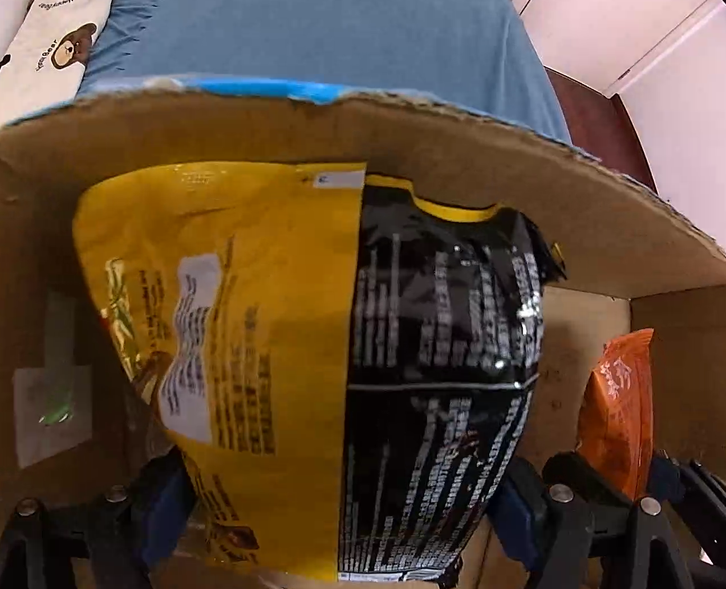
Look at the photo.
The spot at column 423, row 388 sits 64 millimeters from the camera.
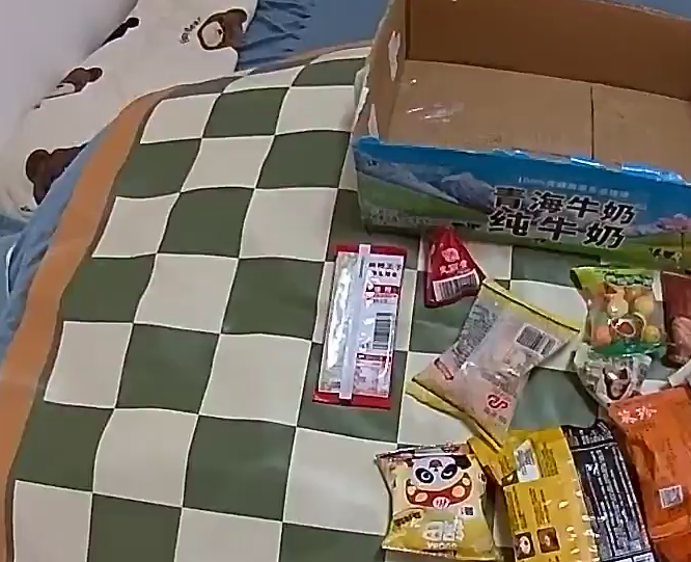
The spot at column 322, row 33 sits 1400 millimeters from the camera.
